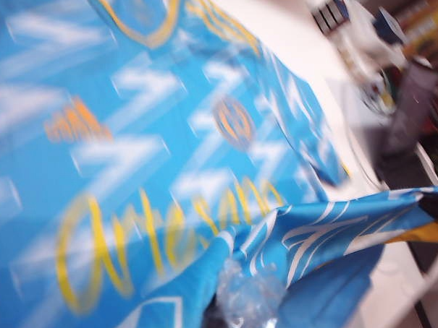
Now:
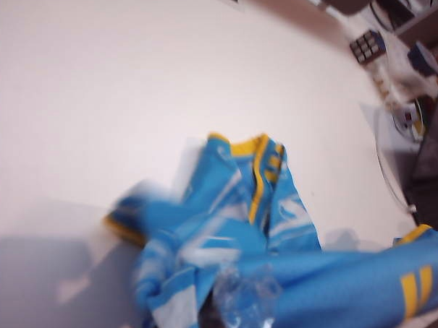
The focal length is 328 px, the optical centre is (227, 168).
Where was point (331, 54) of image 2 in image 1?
[292, 25]
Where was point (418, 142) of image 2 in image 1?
[387, 115]
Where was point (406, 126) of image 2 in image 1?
[373, 99]
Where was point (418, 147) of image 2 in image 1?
[386, 120]
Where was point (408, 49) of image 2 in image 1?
[372, 16]
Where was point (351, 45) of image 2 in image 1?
[313, 13]
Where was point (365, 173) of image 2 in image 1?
[335, 153]
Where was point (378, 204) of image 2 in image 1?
[349, 185]
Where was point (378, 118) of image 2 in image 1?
[345, 93]
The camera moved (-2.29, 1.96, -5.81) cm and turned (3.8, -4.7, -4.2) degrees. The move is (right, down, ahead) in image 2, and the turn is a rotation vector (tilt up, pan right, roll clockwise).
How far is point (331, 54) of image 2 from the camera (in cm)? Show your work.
In image 1: (292, 25)
Lens distortion: small
Corrected for the turn = (292, 25) rotated by (-3.8, 4.7, 4.2) degrees = (328, 54)
Disparity in x = 328 - 331 = -3 px, too small to triangulate
Depth ~ 75.1 cm
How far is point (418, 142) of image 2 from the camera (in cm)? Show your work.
In image 1: (387, 115)
Lens distortion: small
Corrected for the turn = (387, 115) rotated by (-3.8, 4.7, 4.2) degrees = (423, 148)
Disparity in y = 148 - 142 = 6 px, too small to triangulate
Depth ~ 89.3 cm
